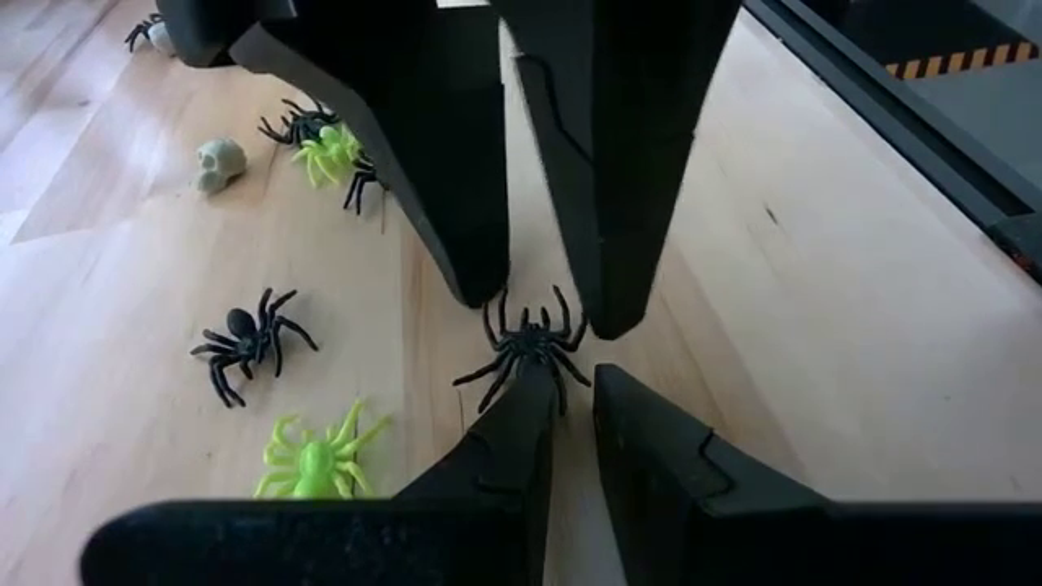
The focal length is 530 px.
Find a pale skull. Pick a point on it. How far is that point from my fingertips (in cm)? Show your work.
Where the fingertips would meet: at (574, 390), depth ≈ 11.0 cm
Pale skull: at (220, 160), depth ≈ 17.2 cm
Ahead = object depth - fingertip depth = 17.2 - 11.0 = 6.2 cm
Right of the fingertips ≈ -11.0 cm
Down from the fingertips ≈ -6.4 cm
Straight-line distance = √(ahead² + right² + down²) = √(6.2² + (-11.0)² + (-6.4)²) = 14.2 cm
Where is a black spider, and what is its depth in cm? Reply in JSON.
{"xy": [529, 345], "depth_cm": 11.9}
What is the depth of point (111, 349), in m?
0.139
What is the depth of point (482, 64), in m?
0.127
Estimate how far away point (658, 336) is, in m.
0.118
